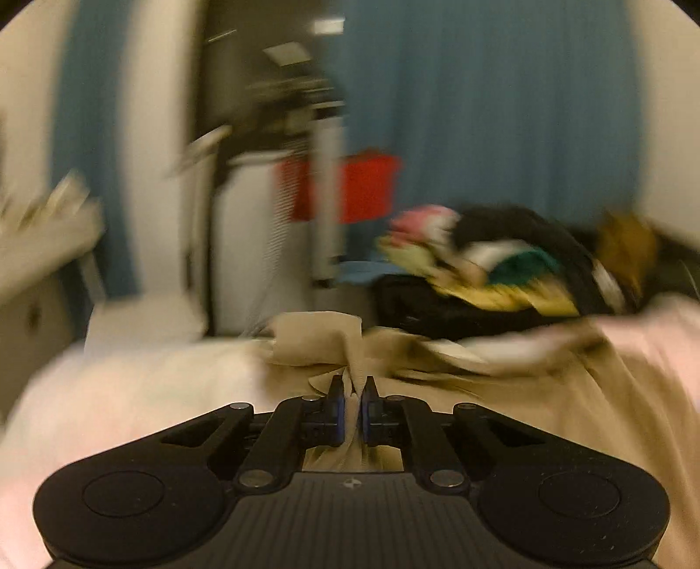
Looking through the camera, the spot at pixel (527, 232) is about eighty-seven centimetres away.
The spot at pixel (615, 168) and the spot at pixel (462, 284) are one hundred twenty-one centimetres apart.
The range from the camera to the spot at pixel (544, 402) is twenty-three centimetres.
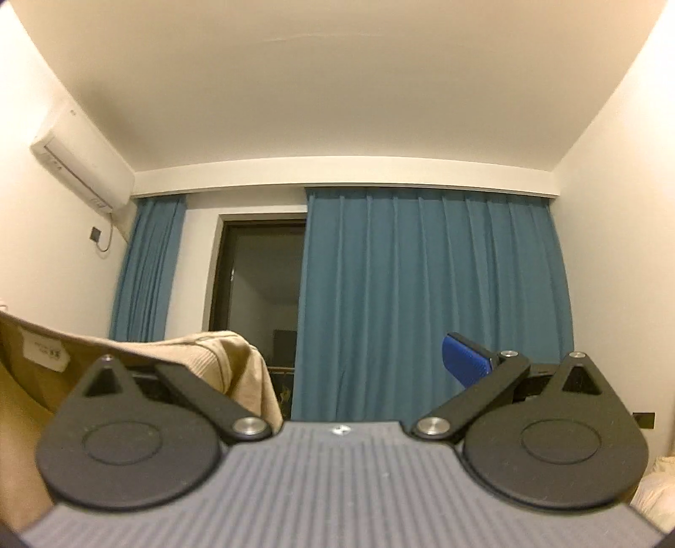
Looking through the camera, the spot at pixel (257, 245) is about two hundred seventeen centimetres away.
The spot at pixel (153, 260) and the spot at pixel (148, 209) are forty-two centimetres apart.
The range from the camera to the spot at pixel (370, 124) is one hundred sixty-four centimetres.
